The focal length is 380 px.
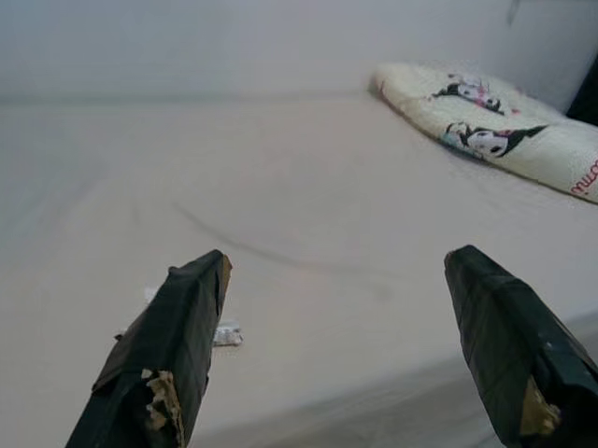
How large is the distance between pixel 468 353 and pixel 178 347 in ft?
0.22

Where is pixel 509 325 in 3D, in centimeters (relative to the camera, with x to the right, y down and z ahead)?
(4.1, 2.1, 7.2)

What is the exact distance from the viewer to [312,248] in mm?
585

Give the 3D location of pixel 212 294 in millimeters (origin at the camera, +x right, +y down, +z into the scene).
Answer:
(-21, 19, 92)

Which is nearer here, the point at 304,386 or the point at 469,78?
the point at 304,386

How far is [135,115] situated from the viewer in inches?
34.77

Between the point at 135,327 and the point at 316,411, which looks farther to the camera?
the point at 316,411

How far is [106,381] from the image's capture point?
0.204 feet

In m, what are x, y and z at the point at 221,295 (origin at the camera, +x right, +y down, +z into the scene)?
(-0.021, 0.021, 0.103)

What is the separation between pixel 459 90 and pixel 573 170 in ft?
1.42

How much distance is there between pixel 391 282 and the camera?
0.54m

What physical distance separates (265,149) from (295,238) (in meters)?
0.29

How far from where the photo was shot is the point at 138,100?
37.15 inches

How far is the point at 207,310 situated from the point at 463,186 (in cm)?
77.8

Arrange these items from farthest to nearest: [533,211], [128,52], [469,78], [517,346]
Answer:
[469,78], [128,52], [533,211], [517,346]

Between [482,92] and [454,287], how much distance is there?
1170 mm

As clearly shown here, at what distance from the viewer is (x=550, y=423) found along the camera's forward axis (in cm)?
6.2

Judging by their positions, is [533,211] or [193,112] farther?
[193,112]

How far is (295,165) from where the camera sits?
78.4 cm

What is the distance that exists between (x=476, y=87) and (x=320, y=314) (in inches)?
37.29

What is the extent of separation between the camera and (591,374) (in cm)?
6.0

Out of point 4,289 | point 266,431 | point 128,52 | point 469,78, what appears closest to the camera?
point 266,431

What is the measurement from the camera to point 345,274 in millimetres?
548
